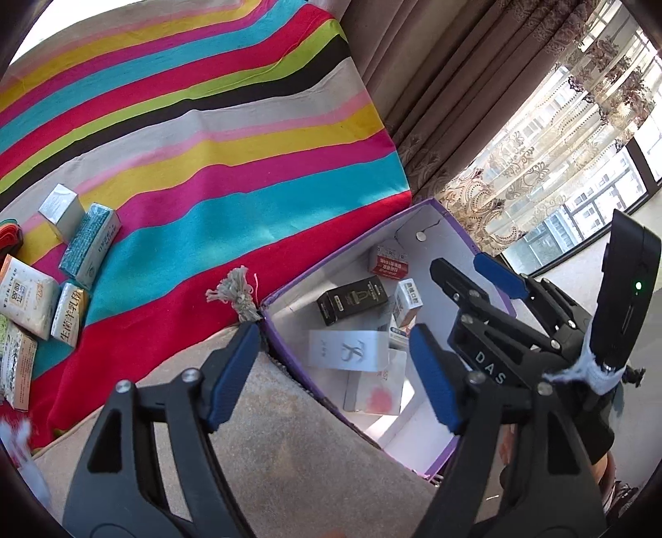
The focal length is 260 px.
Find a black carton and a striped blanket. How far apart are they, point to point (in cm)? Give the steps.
Black carton: pixel (352, 300), depth ≈ 31.3 cm
Striped blanket: pixel (232, 166), depth ≈ 24.9 cm
Difference in the image plane ≈ 20.3 cm
Depth difference = 31.3 - 24.9 = 6.4 cm
Distance = √(difference in the image plane² + depth difference²) = √(20.3² + 6.4²) = 21.3 cm
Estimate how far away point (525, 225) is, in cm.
85.9
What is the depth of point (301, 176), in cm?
28.3
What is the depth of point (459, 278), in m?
0.159
